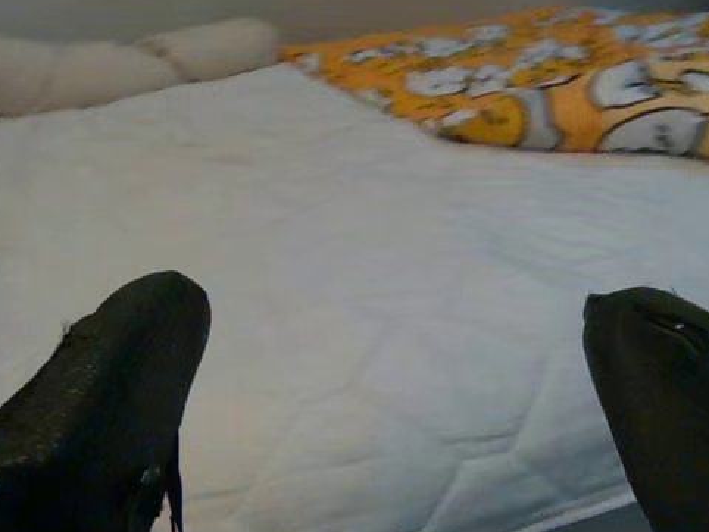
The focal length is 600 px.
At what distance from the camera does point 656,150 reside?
28.06 inches

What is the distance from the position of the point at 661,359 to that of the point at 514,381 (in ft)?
1.26

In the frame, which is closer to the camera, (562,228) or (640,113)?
(562,228)

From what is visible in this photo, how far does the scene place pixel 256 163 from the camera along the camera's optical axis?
0.83m

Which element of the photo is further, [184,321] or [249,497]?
[249,497]

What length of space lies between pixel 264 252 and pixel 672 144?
48.7 centimetres

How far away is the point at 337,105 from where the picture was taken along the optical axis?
40.15 inches

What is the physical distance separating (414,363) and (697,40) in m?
1.05

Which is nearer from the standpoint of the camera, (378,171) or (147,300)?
(147,300)

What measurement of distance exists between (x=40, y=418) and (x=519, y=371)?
1.405 feet

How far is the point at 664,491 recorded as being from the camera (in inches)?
3.06

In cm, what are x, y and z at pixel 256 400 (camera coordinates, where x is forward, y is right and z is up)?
(43.1, -7.0, -9.7)

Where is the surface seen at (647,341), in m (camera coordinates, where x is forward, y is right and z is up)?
(0.083, 0.040, -0.010)

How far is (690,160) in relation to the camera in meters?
0.70

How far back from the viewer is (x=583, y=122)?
0.75 metres

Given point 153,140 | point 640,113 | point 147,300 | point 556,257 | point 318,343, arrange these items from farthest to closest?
point 153,140, point 640,113, point 556,257, point 318,343, point 147,300

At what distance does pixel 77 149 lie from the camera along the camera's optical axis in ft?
3.13

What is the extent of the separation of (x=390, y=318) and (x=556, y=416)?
0.15 m

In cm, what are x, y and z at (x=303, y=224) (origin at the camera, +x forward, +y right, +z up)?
(65.9, -5.5, 4.6)

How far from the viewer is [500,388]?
444 mm

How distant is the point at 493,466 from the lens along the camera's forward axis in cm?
41.9

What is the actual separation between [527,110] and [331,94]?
414 millimetres

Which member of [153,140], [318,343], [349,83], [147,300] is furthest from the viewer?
[349,83]
